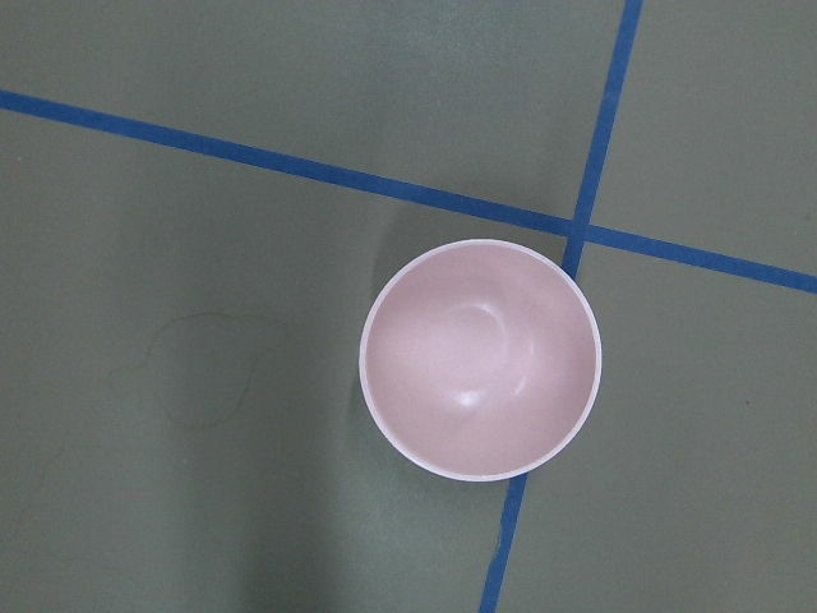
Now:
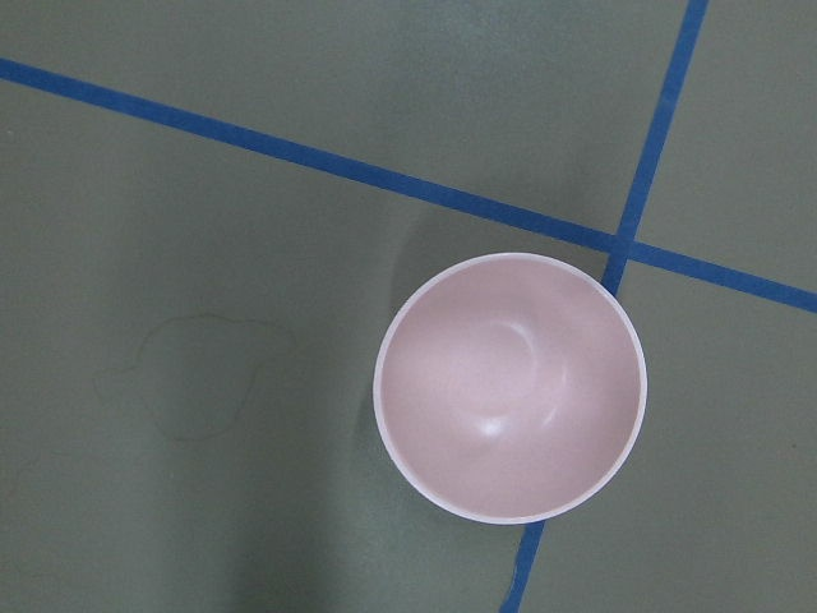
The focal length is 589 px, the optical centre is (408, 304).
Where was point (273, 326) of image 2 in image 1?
[267, 320]
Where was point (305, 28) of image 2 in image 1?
[280, 49]
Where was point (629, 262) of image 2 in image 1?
[586, 243]
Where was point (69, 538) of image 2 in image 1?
[92, 524]
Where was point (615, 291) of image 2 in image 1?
[575, 271]
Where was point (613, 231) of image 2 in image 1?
[569, 217]
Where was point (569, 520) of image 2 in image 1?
[547, 481]
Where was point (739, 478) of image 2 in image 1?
[699, 434]
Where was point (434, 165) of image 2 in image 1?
[404, 166]
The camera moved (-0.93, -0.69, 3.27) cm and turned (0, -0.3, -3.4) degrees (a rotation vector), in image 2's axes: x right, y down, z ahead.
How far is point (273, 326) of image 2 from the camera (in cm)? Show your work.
Match in image 1: (267, 320)
Lens distortion: small
Corrected for the turn = (267, 320) rotated by (0, 0.3, 3.4) degrees = (270, 312)
Disparity in y = 312 - 326 = -14 px
Pixels from centre = 312 - 304 = 8 px
Depth = (focal length * move down - pixels from centre * move ahead) / disparity = (589 * (-0.69) - 8 * 3.27) / (-14) = (-406.41 - 26.16) / (-14) = -432.57 / (-14) = 30.9 cm
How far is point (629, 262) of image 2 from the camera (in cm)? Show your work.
Match in image 1: (586, 243)
Lens distortion: small
Corrected for the turn = (586, 243) rotated by (0, 0.3, 3.4) degrees = (593, 254)
Disparity in x = 593 - 629 = -36 px
Pixels from centre = 593 - 408 = 185 px
Depth = (focal length * move right - pixels from centre * move ahead) / disparity = (589 * (-0.93) - 185 * 3.27) / (-36) = (-547.77 - 604.95) / (-36) = -1152.72 / (-36) = 32.0 cm
